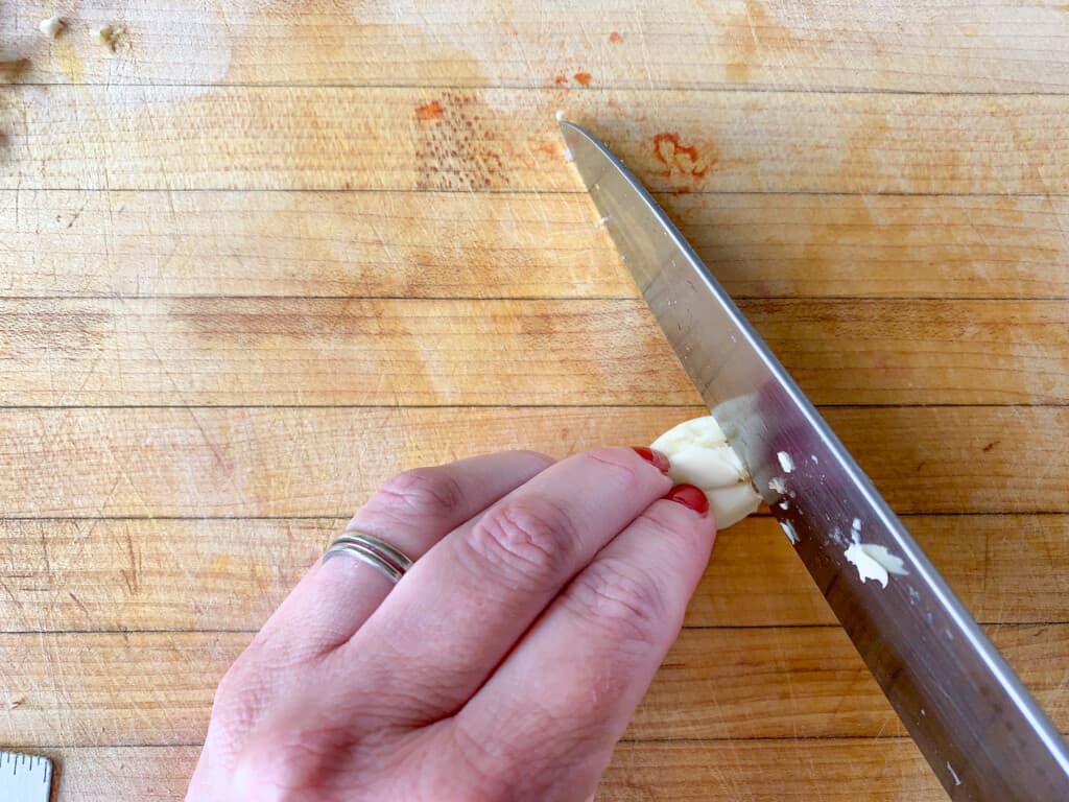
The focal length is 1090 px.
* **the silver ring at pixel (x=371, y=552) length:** 15 mm
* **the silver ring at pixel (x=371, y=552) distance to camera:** 204 mm
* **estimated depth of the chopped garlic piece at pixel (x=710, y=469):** 246 mm
